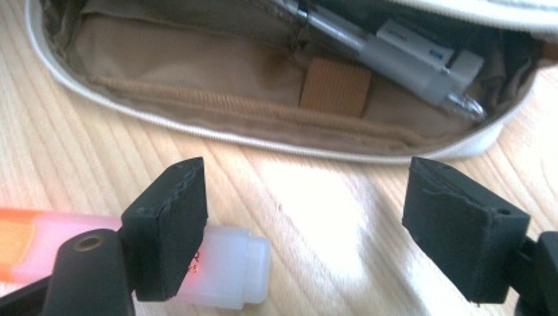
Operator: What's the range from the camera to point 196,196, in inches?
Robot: 3.3 in.
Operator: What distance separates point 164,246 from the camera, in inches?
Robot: 2.6 in.
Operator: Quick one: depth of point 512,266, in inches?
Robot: 2.5 in.
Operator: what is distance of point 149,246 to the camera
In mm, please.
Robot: 63 mm.
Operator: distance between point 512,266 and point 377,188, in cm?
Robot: 5.8 cm.
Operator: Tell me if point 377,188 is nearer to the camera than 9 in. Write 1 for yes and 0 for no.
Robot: 1
